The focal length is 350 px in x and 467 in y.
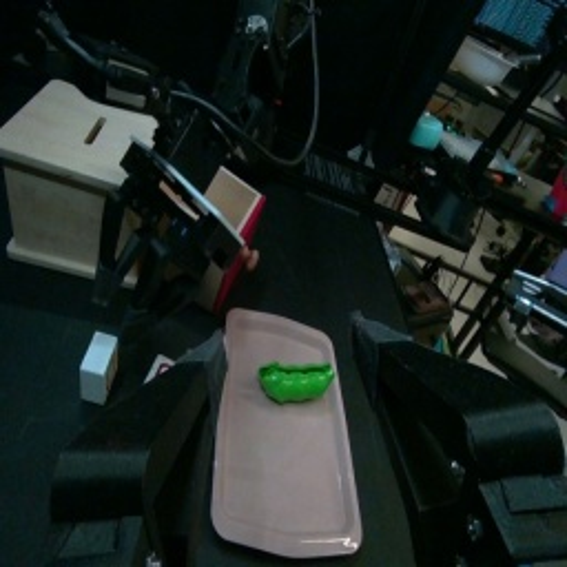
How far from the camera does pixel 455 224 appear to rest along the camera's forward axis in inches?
31.07

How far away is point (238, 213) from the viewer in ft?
1.75

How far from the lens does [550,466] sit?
0.07 metres

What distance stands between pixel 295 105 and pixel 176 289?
0.56 metres

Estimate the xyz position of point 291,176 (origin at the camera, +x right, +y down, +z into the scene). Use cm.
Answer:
(1.5, -18.8, 79.2)

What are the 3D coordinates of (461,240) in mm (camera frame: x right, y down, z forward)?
(403, -78, 786)

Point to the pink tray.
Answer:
(266, 477)

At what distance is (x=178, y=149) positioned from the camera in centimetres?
28.8

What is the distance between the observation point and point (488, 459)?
0.233 ft

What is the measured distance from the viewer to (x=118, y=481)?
0.07 meters

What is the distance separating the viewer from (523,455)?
0.234 ft

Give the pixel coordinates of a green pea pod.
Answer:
(295, 382)

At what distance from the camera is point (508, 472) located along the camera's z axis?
2.80 inches
